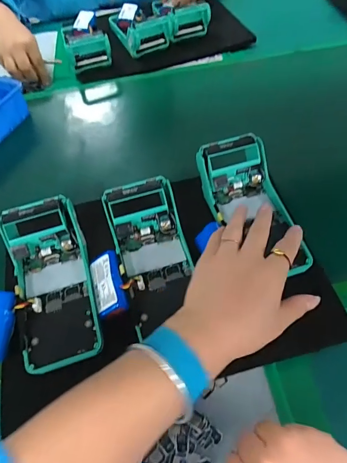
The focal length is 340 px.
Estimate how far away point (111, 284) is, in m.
0.348
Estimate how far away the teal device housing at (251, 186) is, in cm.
38.0
